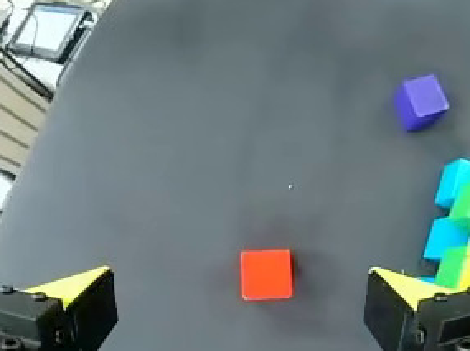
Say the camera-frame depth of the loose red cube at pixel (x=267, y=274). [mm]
200 mm

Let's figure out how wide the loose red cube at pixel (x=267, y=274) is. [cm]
3.2 cm

